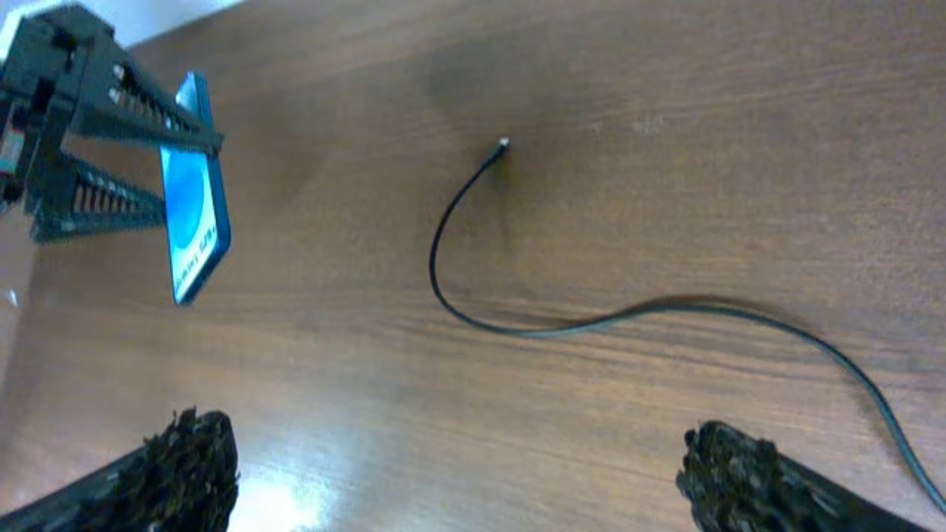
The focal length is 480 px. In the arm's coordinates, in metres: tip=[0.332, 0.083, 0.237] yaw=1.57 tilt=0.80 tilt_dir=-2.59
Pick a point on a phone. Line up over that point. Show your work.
Phone: pixel (195, 200)
Going straight down, the gripper lands at: (653, 398)
Gap right in the image: about -0.238 m
Gap up in the image: about 0.119 m
Image right, in the arm's axes = (cos(yaw), sin(yaw)) = (cos(1.57), sin(1.57)) = (0.001, 1.000)
Image up, in the arm's axes = (-sin(yaw), cos(yaw)) = (-1.000, 0.001)
Move = gap right * image right + gap up * image up = -0.238 * (0.001, 1.000) + 0.119 * (-1.000, 0.001) = (-0.119, -0.238) m
New position = tip + move = (0.332, 0.083) + (-0.119, -0.238) = (0.213, -0.155) m
Distance to move = sqrt((-0.119)^2 + (-0.238)^2) = 0.266 m
Lined up to begin with (within 0.02 m)? 0.266 >= 0.02, so no
